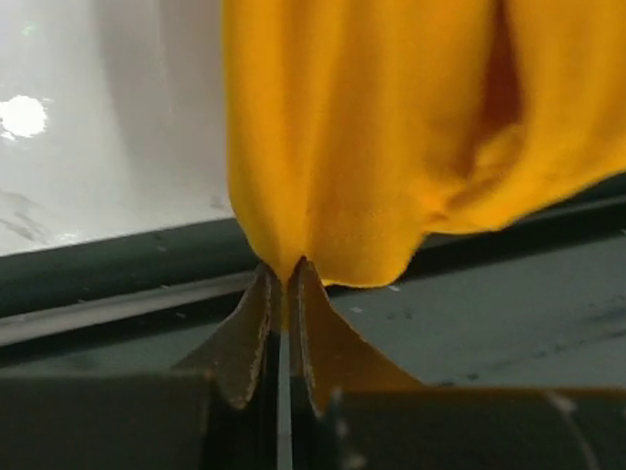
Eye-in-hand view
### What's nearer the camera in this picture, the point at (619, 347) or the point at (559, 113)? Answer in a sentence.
It looks like the point at (559, 113) is nearer.

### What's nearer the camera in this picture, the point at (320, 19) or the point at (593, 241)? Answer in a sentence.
It looks like the point at (320, 19) is nearer.

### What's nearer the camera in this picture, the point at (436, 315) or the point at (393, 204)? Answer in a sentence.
It looks like the point at (393, 204) is nearer.

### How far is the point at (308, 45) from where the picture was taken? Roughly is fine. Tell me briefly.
Roughly 120 mm.

